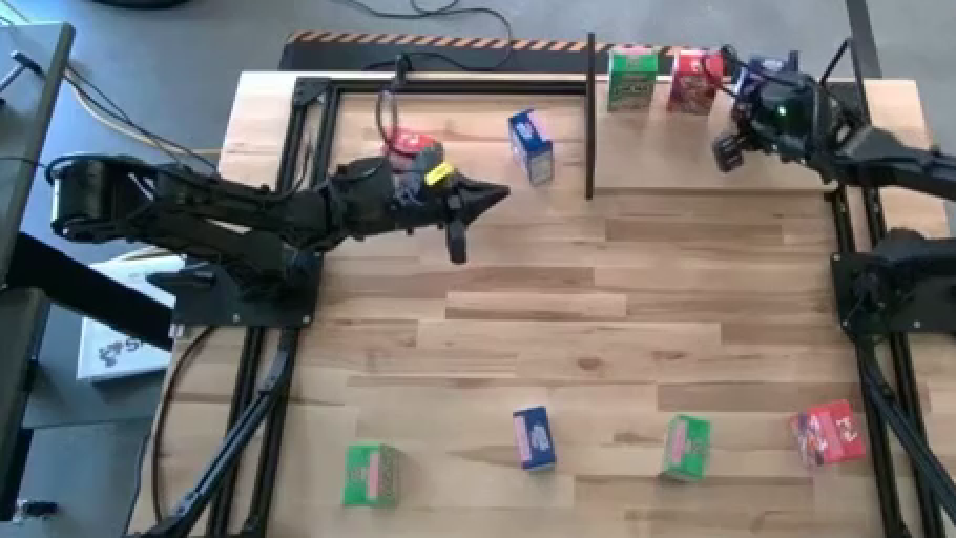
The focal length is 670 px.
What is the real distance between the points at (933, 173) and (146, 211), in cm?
85.2
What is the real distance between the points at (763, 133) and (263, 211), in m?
0.667
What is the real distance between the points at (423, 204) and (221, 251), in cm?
25.8
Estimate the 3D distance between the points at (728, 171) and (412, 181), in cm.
44.6
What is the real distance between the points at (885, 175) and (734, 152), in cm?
21.7
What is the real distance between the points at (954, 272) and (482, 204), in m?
0.610
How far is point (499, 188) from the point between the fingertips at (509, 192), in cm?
1.7
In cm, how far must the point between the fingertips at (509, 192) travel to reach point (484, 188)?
3.7
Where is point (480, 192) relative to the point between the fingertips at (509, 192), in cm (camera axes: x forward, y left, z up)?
-1.0, 4.0, 0.0
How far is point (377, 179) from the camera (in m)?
0.802
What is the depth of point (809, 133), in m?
0.852
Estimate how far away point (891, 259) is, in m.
0.893
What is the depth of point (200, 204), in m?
0.729
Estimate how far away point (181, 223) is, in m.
0.794
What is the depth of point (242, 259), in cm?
87.7
